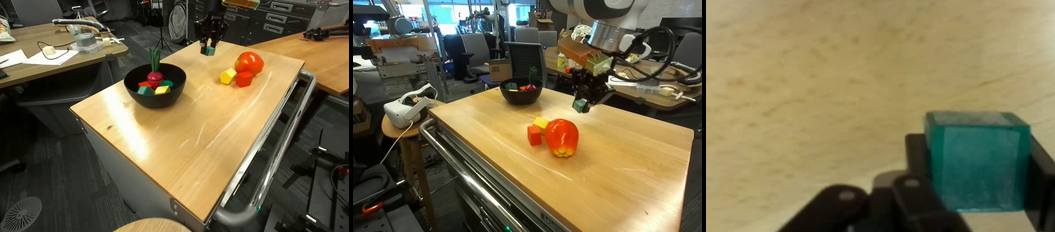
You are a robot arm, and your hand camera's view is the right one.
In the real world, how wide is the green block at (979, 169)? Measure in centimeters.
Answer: Roughly 3.4 centimeters
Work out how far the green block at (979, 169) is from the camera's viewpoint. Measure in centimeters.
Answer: Roughly 14.1 centimeters
